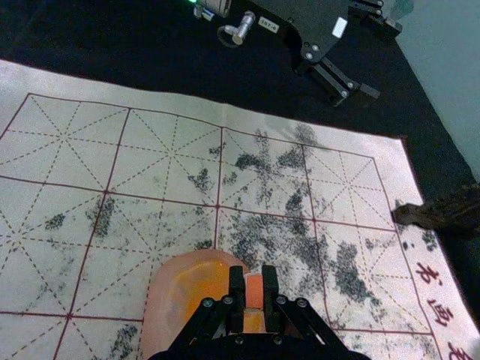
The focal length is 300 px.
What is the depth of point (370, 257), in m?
0.290
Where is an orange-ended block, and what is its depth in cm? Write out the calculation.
Position in the image: (253, 280)
Edges: (254, 274), (254, 307)
Span in the image = 307 - 274 = 33 px
Actual span ~ 1.7 cm
Depth = focal length * actual span / span in the image = 300 * 1.7 / 33 = 15.5 cm
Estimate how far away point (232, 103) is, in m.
0.357
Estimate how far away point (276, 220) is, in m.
0.285
